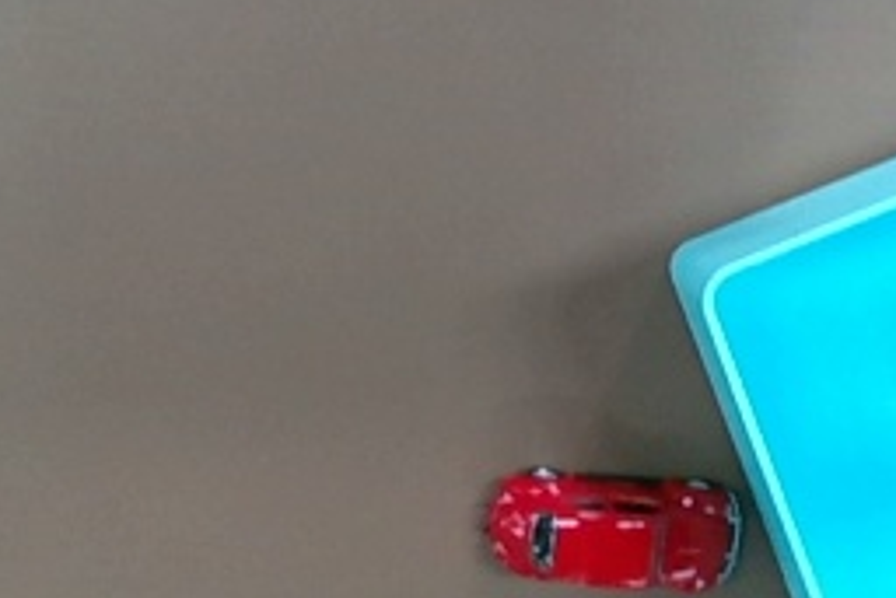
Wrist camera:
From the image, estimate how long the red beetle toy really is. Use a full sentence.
The overall length of the red beetle toy works out to 11.2 cm.

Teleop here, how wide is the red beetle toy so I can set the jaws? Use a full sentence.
The real-world width of the red beetle toy is close to 4.7 cm.

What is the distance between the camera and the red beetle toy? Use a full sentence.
The estimated depth of the red beetle toy from the camera is 57.4 cm.

